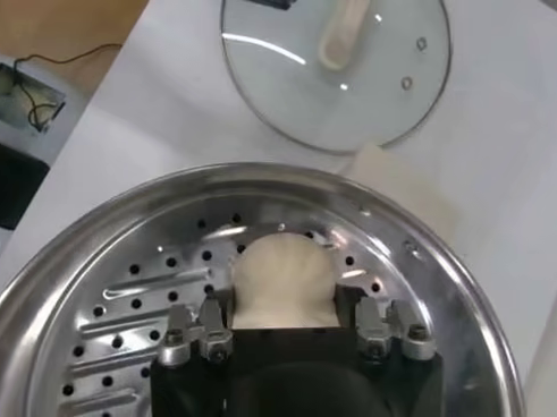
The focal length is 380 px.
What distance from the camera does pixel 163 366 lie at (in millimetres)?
141

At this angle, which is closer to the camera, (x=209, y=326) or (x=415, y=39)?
(x=209, y=326)

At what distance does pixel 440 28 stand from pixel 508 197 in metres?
0.228

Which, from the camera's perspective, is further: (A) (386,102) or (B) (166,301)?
(A) (386,102)

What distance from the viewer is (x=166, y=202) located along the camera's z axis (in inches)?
10.02

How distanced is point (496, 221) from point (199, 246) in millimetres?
376

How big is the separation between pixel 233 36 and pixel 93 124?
18.3 centimetres

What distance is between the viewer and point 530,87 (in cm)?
48.6

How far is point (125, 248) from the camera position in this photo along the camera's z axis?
0.257 metres

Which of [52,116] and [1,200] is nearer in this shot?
[1,200]

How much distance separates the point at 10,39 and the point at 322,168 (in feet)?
3.788

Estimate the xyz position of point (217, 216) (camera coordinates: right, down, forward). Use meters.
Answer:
(-0.044, 0.006, 0.267)

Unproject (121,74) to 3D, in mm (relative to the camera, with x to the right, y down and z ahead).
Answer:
(-172, -147, 410)

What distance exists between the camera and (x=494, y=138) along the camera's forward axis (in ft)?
1.540

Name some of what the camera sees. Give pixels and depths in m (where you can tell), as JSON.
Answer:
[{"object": "glass lid", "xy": [337, 67]}, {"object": "tray", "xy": [137, 306], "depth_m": 0.267}]

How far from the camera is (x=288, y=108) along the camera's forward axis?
0.431 meters

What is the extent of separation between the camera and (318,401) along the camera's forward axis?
0.399 feet

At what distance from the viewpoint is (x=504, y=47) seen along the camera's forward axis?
48.7cm
